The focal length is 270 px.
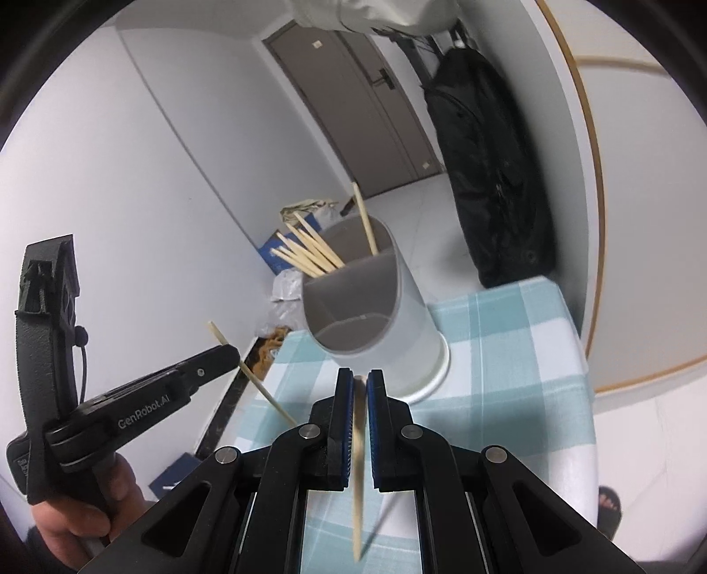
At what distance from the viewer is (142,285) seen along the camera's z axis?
0.85 metres

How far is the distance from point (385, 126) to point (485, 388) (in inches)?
95.89

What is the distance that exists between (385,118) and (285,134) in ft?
2.86

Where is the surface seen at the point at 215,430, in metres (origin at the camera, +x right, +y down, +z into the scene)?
(-0.651, 0.553, 1.001)

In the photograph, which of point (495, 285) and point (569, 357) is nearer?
point (569, 357)

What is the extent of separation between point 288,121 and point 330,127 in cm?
43.5

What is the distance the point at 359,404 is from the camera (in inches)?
4.90

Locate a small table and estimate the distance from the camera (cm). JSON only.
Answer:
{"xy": [548, 463], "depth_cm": 15.7}

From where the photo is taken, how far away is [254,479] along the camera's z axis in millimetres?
63

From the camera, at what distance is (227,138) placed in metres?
1.30

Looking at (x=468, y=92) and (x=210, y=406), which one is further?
(x=210, y=406)

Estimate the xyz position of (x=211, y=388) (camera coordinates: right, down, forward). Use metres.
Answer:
(-0.681, 0.370, 1.064)

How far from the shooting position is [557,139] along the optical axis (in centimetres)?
19.8

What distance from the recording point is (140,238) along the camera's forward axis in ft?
2.80

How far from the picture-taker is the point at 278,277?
4.663 feet

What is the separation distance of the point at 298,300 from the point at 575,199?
4.000 ft

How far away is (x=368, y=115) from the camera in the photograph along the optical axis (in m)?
1.98

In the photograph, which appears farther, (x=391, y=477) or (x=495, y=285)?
(x=495, y=285)
